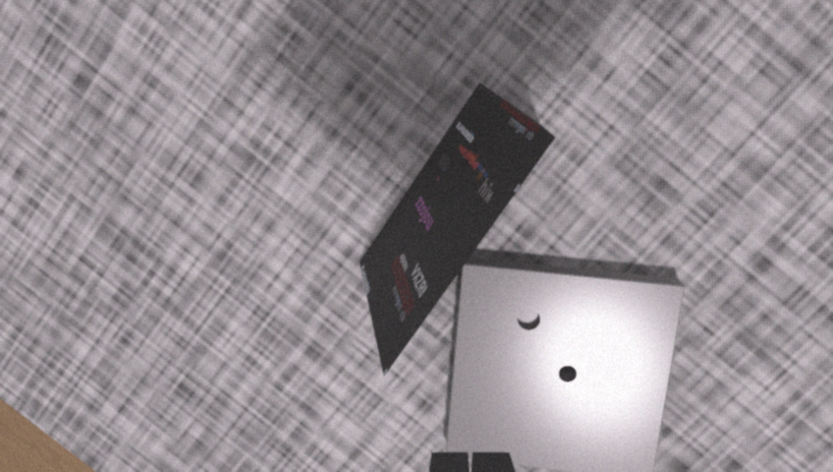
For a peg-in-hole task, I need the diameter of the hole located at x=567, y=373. 0.8 centimeters
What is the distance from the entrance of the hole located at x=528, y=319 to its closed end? 0.4 centimeters
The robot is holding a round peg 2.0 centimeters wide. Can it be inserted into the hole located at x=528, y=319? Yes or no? no
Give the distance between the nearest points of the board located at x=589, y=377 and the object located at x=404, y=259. 0.6 centimeters
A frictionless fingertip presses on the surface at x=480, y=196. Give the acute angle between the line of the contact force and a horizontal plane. 20°
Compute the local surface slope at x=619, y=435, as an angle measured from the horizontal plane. 0°
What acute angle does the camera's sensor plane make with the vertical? 76°
